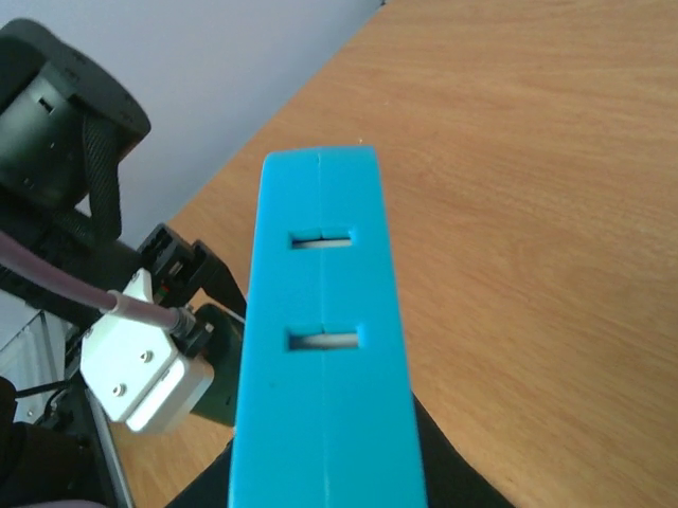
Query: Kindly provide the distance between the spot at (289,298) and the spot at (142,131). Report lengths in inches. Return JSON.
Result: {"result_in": 7.6}
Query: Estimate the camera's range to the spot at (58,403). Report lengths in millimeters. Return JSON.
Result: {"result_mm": 435}
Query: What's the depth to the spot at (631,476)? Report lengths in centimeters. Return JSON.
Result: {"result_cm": 20.1}
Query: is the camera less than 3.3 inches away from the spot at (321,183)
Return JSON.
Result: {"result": true}
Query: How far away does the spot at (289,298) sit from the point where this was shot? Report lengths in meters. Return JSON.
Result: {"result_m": 0.046}
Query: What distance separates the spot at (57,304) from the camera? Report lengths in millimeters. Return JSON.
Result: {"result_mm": 222}
